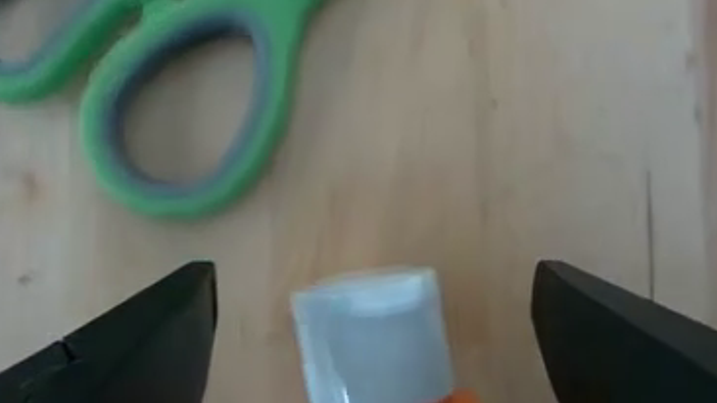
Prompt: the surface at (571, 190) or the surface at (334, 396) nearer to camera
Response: The surface at (334, 396)

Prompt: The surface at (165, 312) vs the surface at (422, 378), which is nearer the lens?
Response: The surface at (165, 312)

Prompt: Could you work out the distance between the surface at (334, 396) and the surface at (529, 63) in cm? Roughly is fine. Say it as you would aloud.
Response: Eight centimetres

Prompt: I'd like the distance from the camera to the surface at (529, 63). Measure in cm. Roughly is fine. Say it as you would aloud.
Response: Thirteen centimetres

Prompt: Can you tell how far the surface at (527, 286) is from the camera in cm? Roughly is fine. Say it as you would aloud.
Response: Thirteen centimetres

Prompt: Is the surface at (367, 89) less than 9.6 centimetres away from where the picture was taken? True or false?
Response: False

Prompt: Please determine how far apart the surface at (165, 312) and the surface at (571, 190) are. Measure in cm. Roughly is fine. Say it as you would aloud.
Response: Nine centimetres

